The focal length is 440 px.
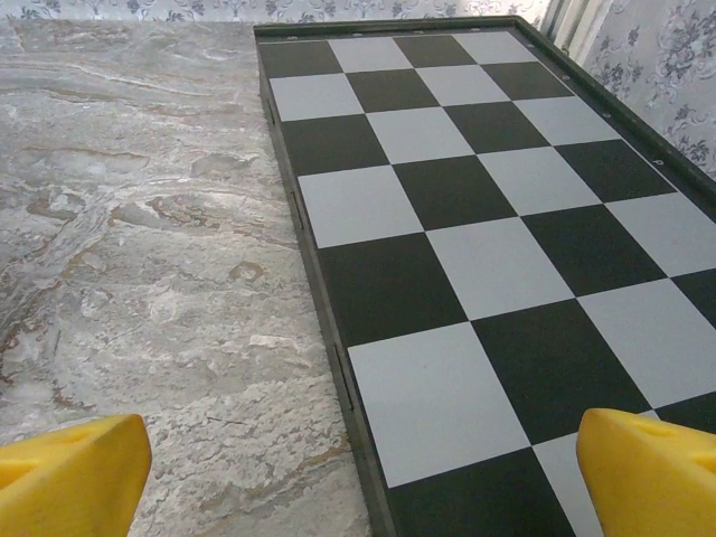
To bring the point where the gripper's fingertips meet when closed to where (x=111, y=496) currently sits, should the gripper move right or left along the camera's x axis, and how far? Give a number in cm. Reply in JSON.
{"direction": "left", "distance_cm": 4.8}

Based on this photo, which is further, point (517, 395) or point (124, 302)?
point (124, 302)

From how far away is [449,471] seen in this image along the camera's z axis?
10.9 centimetres

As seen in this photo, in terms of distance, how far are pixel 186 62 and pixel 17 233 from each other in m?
0.174

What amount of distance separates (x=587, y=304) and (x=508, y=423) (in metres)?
0.054

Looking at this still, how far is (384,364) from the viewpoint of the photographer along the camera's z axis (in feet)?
0.415

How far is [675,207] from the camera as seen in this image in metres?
0.181

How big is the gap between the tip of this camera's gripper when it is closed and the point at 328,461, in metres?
0.062

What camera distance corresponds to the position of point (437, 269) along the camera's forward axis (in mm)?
150

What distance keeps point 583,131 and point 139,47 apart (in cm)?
30.5

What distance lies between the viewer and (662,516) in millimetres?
70

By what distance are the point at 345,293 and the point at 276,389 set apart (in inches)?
1.94

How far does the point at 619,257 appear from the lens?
160mm

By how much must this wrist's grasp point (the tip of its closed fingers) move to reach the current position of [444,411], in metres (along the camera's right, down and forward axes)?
(0.022, 0.003, 0.025)

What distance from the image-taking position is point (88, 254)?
0.194 m

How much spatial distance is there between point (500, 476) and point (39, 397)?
6.11 inches

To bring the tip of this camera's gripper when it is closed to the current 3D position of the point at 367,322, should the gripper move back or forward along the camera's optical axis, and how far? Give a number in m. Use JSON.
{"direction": "forward", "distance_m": 0.042}

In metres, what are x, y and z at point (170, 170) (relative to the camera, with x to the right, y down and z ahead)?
(-0.102, -0.053, 0.234)

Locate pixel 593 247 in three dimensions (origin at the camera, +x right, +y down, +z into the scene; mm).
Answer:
(87, -8, 162)

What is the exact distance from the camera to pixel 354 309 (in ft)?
0.453

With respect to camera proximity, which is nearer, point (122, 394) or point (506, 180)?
point (122, 394)

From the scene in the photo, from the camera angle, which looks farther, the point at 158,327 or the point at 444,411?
the point at 158,327

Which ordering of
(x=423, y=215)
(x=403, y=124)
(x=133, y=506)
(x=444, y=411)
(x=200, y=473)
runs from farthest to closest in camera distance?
(x=403, y=124), (x=423, y=215), (x=200, y=473), (x=444, y=411), (x=133, y=506)

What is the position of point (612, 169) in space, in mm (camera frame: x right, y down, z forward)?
(113, -45, 194)

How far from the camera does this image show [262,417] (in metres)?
0.154

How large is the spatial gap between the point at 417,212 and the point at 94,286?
0.456 ft

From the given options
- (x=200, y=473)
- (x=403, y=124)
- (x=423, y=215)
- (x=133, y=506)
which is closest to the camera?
(x=133, y=506)
